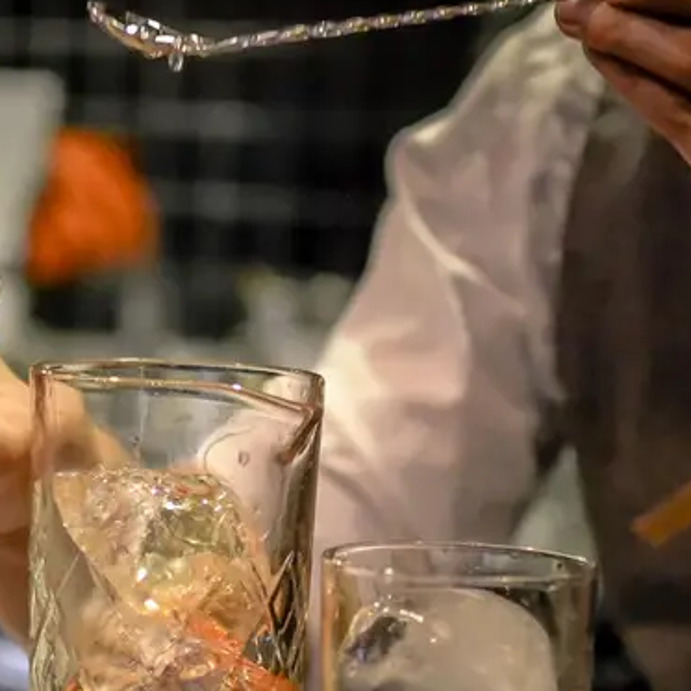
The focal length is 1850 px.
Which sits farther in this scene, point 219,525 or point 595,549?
point 595,549

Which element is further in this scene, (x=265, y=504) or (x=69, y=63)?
(x=69, y=63)

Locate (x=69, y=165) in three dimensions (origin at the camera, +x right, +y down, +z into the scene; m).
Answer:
(-0.43, -0.28, 2.92)

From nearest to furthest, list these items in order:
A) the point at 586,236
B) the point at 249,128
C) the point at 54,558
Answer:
the point at 54,558
the point at 586,236
the point at 249,128

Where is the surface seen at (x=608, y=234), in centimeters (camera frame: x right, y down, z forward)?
(18, -8, 131)

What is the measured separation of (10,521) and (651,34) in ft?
1.47

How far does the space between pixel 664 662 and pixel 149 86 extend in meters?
1.85

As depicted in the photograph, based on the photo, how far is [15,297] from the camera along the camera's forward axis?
295 cm

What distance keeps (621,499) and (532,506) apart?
7.1 inches

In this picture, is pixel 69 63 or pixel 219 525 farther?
pixel 69 63

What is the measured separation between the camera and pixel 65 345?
9.51ft

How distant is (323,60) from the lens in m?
2.80

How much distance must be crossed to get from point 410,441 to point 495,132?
0.78ft

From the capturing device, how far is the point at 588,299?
1326 millimetres

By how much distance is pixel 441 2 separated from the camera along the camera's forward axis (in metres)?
2.67

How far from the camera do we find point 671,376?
128 centimetres

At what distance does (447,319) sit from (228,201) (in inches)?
60.6

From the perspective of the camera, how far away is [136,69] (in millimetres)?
2986

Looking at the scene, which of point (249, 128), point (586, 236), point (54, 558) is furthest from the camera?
point (249, 128)

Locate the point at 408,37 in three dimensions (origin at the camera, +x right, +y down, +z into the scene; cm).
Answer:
(9, -45, 273)

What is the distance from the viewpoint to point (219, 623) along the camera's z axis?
732 mm

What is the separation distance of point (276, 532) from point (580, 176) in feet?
2.08

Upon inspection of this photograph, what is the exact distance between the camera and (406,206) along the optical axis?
140 cm
